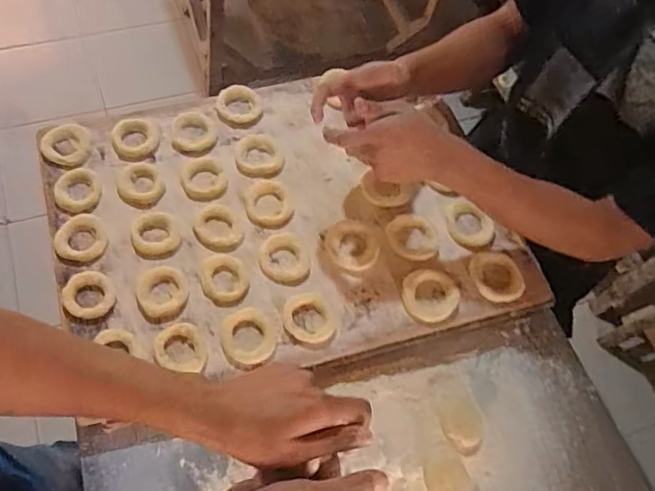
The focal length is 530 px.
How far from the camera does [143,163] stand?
28.43 inches

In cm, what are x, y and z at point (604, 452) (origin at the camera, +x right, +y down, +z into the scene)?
(33.4, 25.6, 70.4)

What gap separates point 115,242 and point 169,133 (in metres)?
0.189

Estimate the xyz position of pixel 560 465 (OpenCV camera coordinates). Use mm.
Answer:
(274, 265, 680)

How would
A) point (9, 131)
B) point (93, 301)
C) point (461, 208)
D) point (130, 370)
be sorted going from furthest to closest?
point (9, 131), point (461, 208), point (93, 301), point (130, 370)

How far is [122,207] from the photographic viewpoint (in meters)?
0.681

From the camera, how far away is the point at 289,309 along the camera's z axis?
2.179ft

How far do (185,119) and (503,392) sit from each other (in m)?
0.572

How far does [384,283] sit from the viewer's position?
70.6 cm

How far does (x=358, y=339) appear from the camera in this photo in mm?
666

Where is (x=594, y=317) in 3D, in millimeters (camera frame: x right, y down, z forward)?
(873, 242, 1917)

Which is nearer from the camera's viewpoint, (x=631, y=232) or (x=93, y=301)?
(x=93, y=301)

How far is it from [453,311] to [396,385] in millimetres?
119

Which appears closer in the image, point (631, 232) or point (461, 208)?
point (631, 232)

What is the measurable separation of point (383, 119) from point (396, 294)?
0.223 meters

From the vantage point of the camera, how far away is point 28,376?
16.01 inches

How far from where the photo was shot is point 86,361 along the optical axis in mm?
425

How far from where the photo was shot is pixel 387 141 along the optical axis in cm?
60.6

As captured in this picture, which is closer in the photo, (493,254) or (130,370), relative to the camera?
(130,370)

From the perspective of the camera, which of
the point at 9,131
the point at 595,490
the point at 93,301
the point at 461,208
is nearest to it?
the point at 93,301

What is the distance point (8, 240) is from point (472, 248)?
1.523 m

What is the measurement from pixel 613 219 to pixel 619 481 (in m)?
0.316

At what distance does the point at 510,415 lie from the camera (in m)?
0.698
